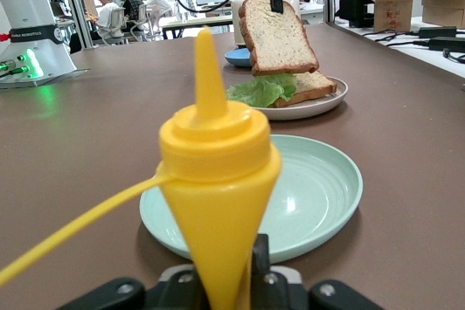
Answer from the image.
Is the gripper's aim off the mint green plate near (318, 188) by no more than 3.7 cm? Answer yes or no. No.
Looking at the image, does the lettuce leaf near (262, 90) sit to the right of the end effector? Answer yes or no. Yes.
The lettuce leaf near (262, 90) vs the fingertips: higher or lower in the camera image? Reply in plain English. In the camera image, the lettuce leaf near (262, 90) appears higher than the fingertips.
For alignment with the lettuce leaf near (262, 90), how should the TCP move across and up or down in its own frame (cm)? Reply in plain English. You'd move 1.6 cm to the right and 8.0 cm up.
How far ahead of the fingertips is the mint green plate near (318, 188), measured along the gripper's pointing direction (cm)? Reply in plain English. 15.6 cm or so.
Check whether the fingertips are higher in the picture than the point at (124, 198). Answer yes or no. No.
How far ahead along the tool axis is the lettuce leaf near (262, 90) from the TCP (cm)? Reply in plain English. The lettuce leaf near (262, 90) is 38.3 cm ahead.
